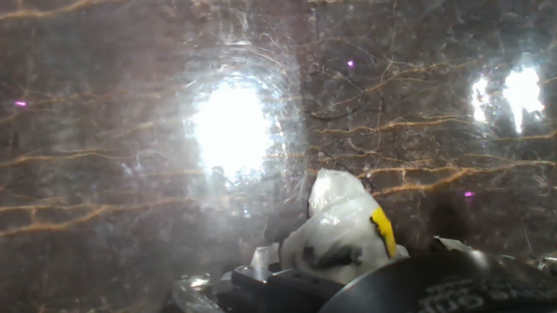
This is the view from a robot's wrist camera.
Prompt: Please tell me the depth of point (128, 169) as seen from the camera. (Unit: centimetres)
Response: 27.3

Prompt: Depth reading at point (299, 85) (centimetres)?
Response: 28.5

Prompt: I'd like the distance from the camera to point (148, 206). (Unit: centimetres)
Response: 27.3

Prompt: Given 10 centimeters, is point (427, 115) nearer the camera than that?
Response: No.

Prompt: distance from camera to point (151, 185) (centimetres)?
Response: 27.4

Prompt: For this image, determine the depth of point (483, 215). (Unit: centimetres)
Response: 28.8

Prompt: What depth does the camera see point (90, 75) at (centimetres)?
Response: 27.6

